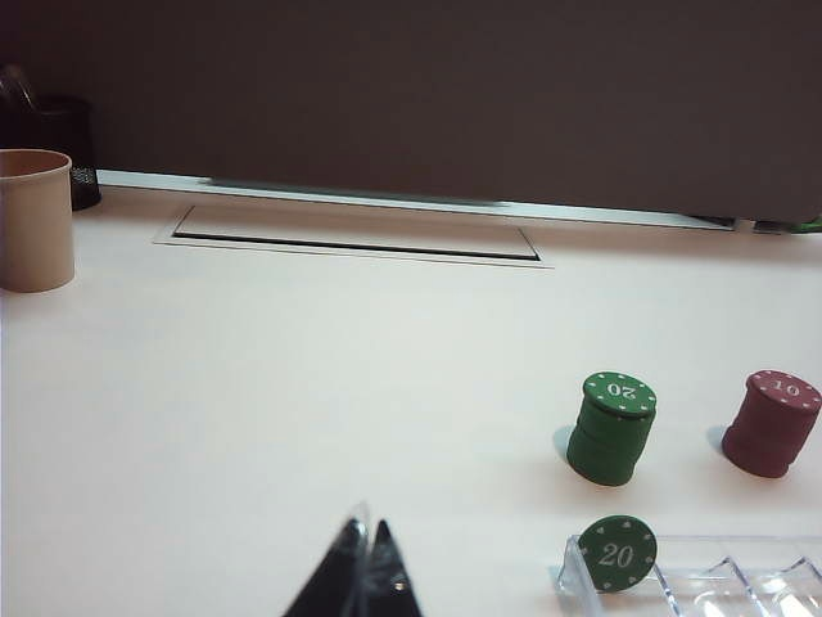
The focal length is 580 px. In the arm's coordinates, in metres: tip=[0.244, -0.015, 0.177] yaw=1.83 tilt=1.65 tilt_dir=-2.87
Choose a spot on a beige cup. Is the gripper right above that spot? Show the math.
Beige cup: pixel (35, 219)
Where the gripper would land: below the picture
Gap right in the picture: about -0.270 m
Gap up in the picture: about 0.335 m
Picture right, in the arm's axes = (cos(yaw), sin(yaw)) = (cos(1.83), sin(1.83)) = (-0.256, 0.967)
Picture up, in the arm's axes = (-sin(yaw), cos(yaw)) = (-0.967, -0.256)
Move = gap right * picture right + gap up * picture up = -0.270 * (-0.256, 0.967) + 0.335 * (-0.967, -0.256) = (-0.255, -0.347) m
Target = tip + move = (0.244, -0.015) + (-0.255, -0.347) = (-0.011, -0.362) m
Length of the move = sqrt((-0.255)^2 + (-0.347)^2) = 0.431 m
Lined up (within 0.02 m)? 0.431 >= 0.02, so no
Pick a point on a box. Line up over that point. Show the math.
Box: pixel (718, 585)
Where the gripper would land: below the picture
Gap right in the picture: about 0.161 m
Gap up in the picture: about 0.134 m
Picture right, in the arm's axes = (cos(yaw), sin(yaw)) = (cos(1.83), sin(1.83)) = (-0.256, 0.967)
Picture up, in the arm's axes = (-sin(yaw), cos(yaw)) = (-0.967, -0.256)
Move = gap right * picture right + gap up * picture up = 0.161 * (-0.256, 0.967) + 0.134 * (-0.967, -0.256) = (-0.171, 0.121) m
Target = tip + move = (0.244, -0.015) + (-0.171, 0.121) = (0.073, 0.106) m
Length of the move = sqrt((-0.171)^2 + 0.121^2) = 0.209 m
Lined up before the move (within 0.02 m)? 0.209 >= 0.02, so no
